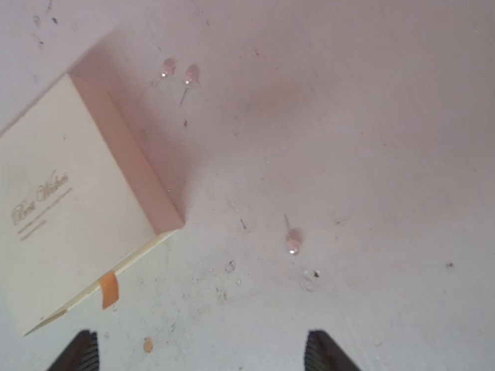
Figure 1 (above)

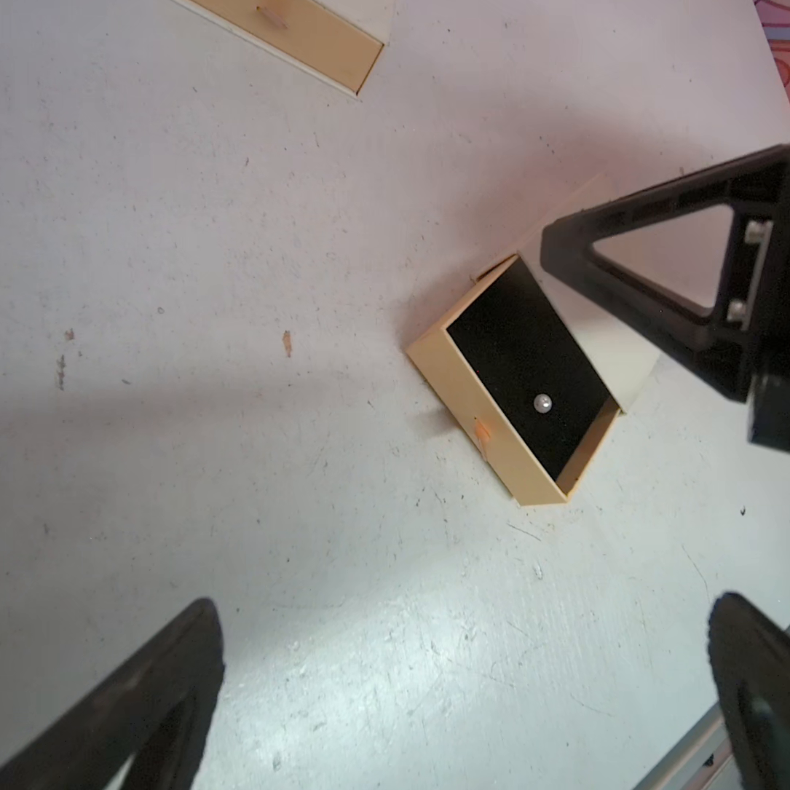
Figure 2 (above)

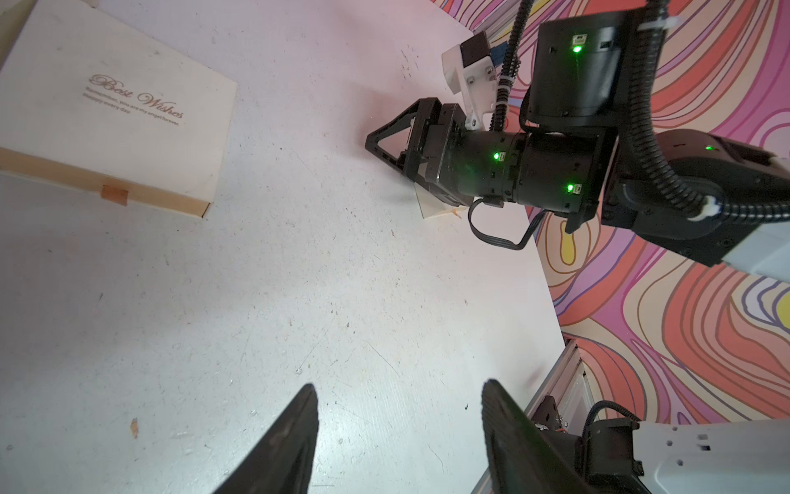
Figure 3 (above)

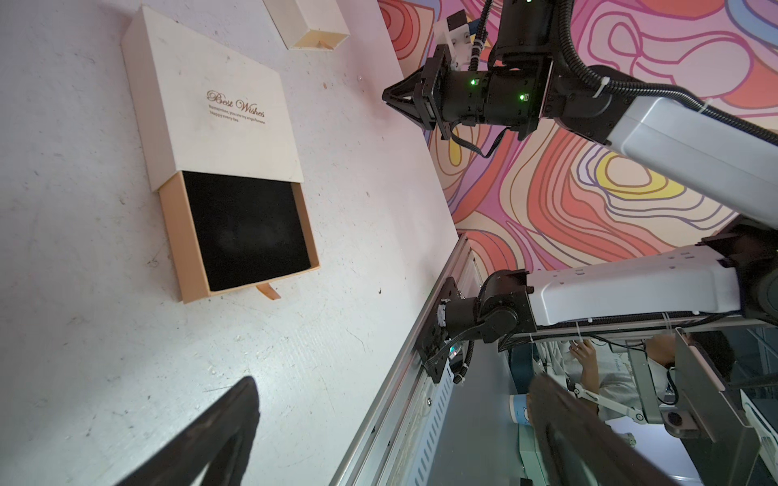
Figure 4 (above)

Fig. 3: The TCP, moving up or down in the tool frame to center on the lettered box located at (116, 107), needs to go 8.2 cm up.
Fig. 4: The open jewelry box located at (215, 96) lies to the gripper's left.
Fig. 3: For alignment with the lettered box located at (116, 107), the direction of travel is left.
